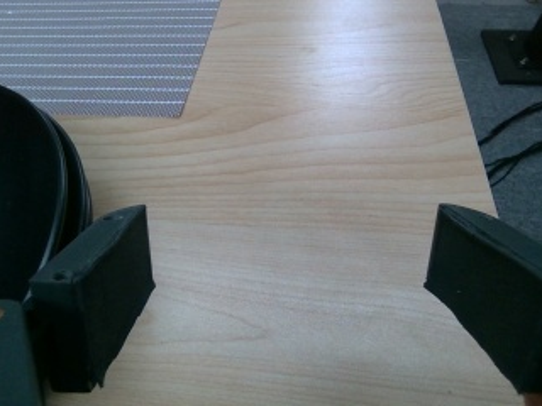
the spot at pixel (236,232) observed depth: 17.6 cm
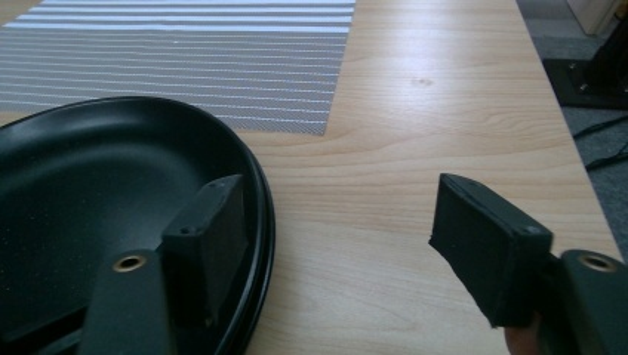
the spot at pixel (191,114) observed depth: 20.4 cm
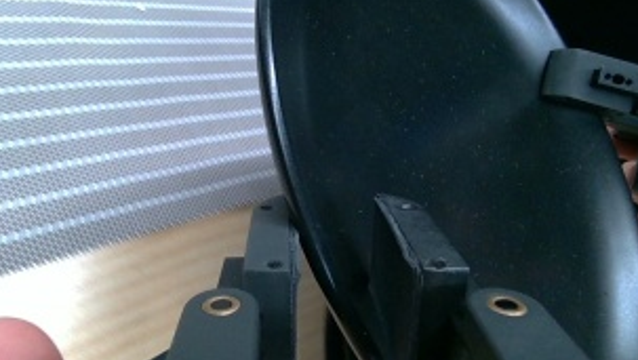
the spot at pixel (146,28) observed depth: 24.6 cm
